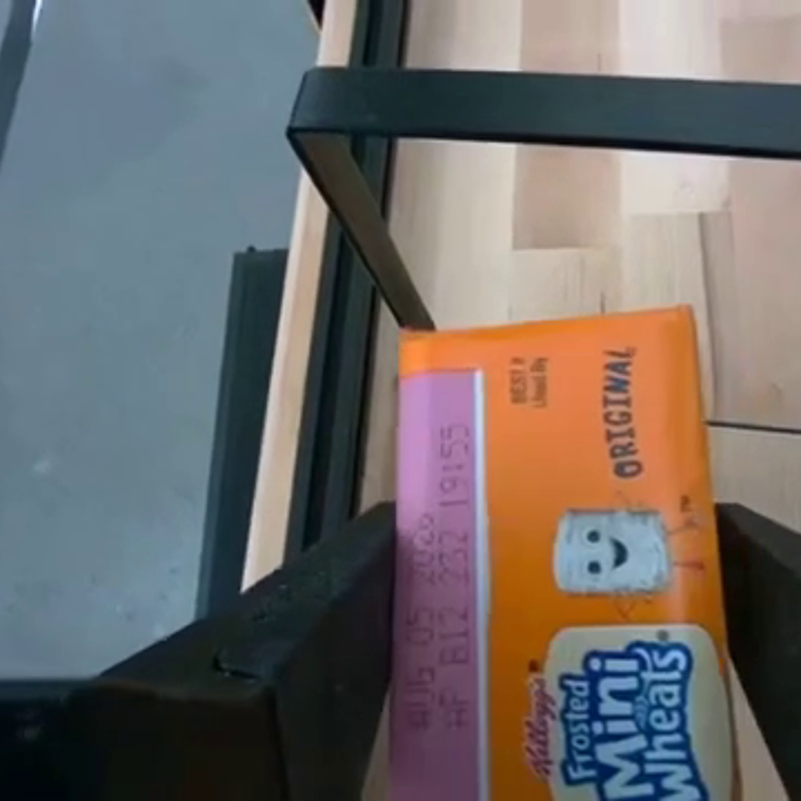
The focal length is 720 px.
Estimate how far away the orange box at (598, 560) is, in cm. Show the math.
Physical span ≈ 3.9 cm
Edges: (397, 574), (716, 552)
Span in pixels = √((716 − 397)² + (574 − 552)²) = 320 px
Distance = focal length × physical span ÷ span in pixels = 720 × 3.9 ÷ 320 = 8.8 cm
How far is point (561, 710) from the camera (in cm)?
8.2
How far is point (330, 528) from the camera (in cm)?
24.9
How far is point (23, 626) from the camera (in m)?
1.147
